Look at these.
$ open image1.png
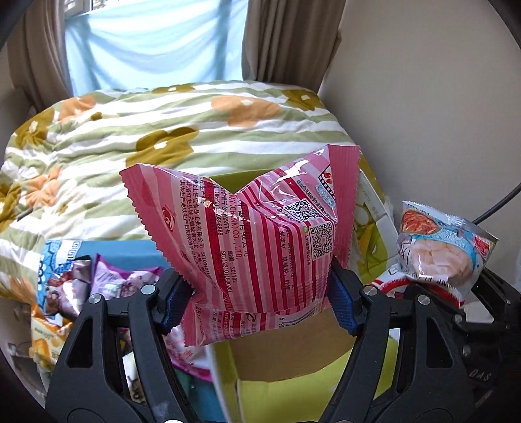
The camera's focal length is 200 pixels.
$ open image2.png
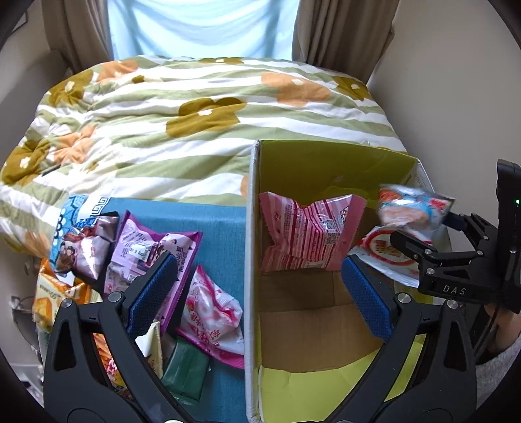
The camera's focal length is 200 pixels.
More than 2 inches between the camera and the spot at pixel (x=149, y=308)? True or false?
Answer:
True
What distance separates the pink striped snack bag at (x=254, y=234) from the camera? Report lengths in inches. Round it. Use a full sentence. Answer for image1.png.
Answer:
The pink striped snack bag at (x=254, y=234) has a depth from the camera of 3 inches.
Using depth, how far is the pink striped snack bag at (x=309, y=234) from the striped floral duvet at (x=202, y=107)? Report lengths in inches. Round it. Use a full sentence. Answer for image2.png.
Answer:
Taking depth into account, the pink striped snack bag at (x=309, y=234) and the striped floral duvet at (x=202, y=107) are 27 inches apart.
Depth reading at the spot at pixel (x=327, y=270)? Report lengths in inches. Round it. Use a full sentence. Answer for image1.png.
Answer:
The estimated depth of the spot at pixel (x=327, y=270) from the camera is 4 inches.
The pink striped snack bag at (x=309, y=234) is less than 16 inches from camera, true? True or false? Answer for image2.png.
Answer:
True
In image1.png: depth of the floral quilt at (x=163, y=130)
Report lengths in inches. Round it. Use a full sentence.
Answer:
The floral quilt at (x=163, y=130) lies at roughly 28 inches from the camera.
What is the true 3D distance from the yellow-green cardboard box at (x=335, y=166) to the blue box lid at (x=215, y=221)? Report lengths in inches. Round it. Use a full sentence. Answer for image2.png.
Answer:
The distance from the yellow-green cardboard box at (x=335, y=166) to the blue box lid at (x=215, y=221) is 8 inches.
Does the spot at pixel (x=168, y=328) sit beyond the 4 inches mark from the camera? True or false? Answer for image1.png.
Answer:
False
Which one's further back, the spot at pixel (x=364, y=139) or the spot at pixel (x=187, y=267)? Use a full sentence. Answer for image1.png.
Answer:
Of the spot at pixel (x=364, y=139) and the spot at pixel (x=187, y=267), the camera is farther from the spot at pixel (x=364, y=139).
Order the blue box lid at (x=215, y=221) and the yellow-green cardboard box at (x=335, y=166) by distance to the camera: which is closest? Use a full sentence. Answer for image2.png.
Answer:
Of the blue box lid at (x=215, y=221) and the yellow-green cardboard box at (x=335, y=166), nearest the camera position is the yellow-green cardboard box.
